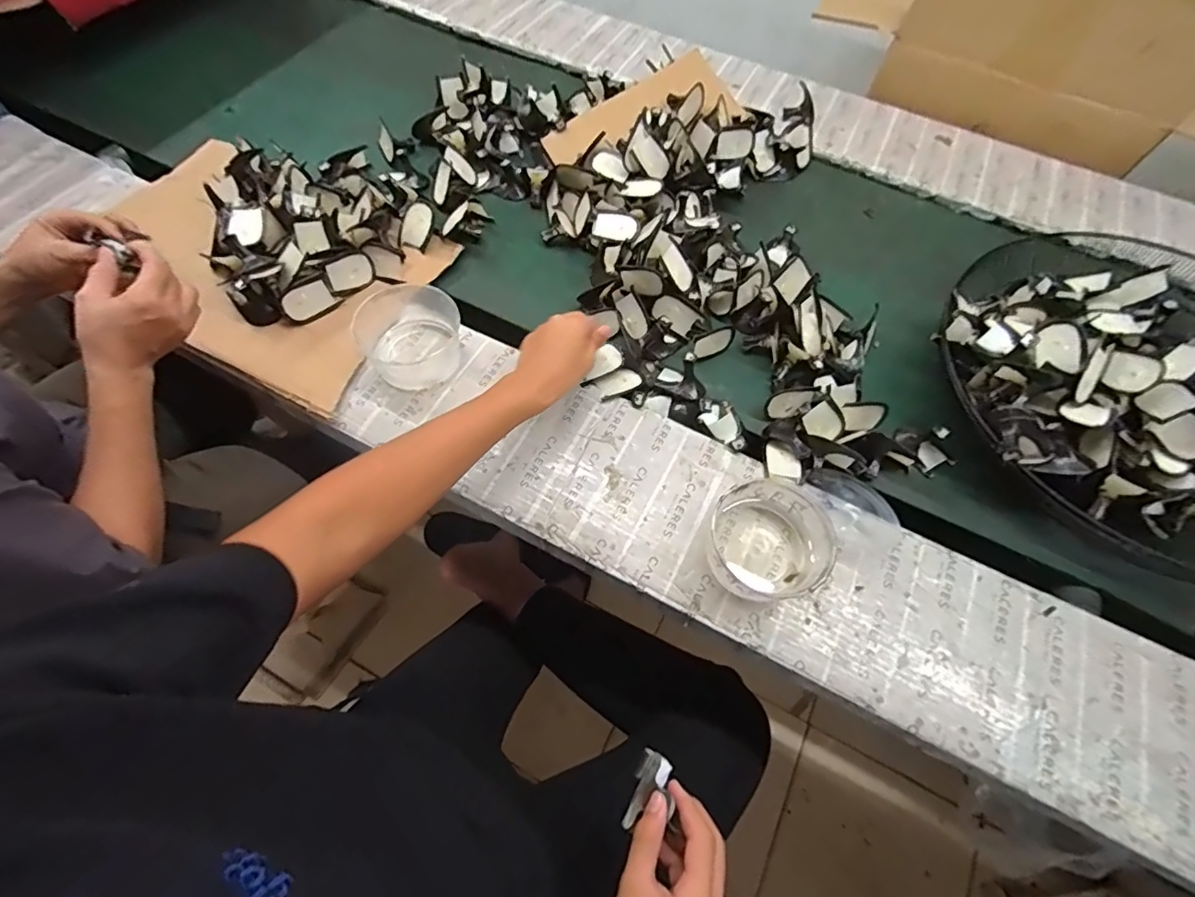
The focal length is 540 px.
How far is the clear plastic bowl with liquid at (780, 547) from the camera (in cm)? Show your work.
Endpoints: (706, 541), (836, 541)
Real size: about 13.1 cm
Size in pixels = 836 - 706 = 130 px
Distance from the camera = focal length * real size / size in pixels = 540 * 13.1 / 130 = 54.4 cm
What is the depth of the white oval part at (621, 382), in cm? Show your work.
Endpoints: (597, 392), (639, 375)
Real size: about 5.6 cm
Size in pixels = sqrt((639 - 597)^2 + (392 - 375)^2) = 45 px
Distance from the camera = focal length * real size / size in pixels = 540 * 5.6 / 45 = 67.2 cm
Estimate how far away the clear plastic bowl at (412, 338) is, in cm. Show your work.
Endpoints: (351, 329), (460, 329)
Real size: about 12.9 cm
Size in pixels = 460 - 351 = 109 px
Distance from the camera = focal length * real size / size in pixels = 540 * 12.9 / 109 = 63.9 cm
